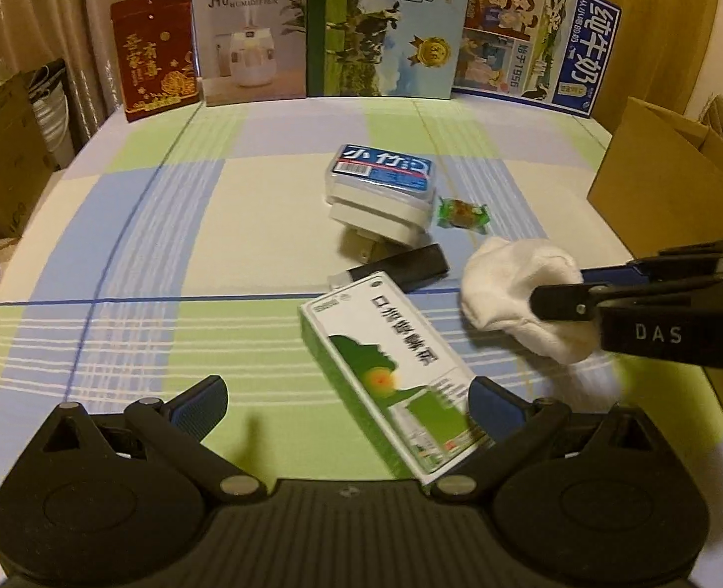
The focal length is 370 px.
Operator: Now determine: point (415, 79) or point (609, 398), which is farther from the camera?
Robot: Point (415, 79).
Operator: From the viewpoint of this shot, is point (154, 392) under 20 inches away? Answer yes or no.
Robot: Yes.
Operator: Depth to point (469, 224), please.
Robot: ~11.2 inches.
Operator: Please identify which of point (645, 157) and point (468, 82) is nearest the camera.
Robot: Point (645, 157).
Operator: Camera distance of point (496, 146)?
Robot: ~15.2 inches.
